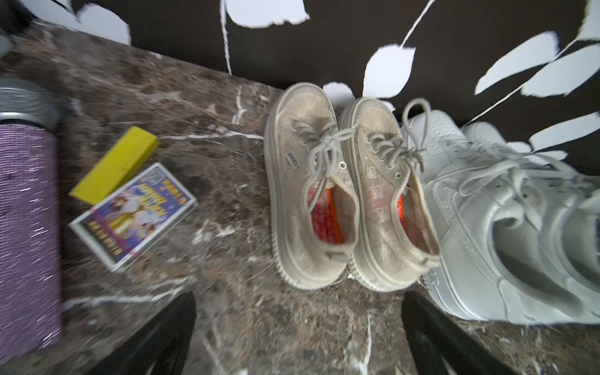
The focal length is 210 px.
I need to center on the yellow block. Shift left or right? Left, I think.
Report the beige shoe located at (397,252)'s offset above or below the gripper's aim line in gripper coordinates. It's 0.058 m down in the gripper's frame.
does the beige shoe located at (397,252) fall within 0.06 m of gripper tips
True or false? false
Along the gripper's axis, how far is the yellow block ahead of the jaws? 0.145 m.
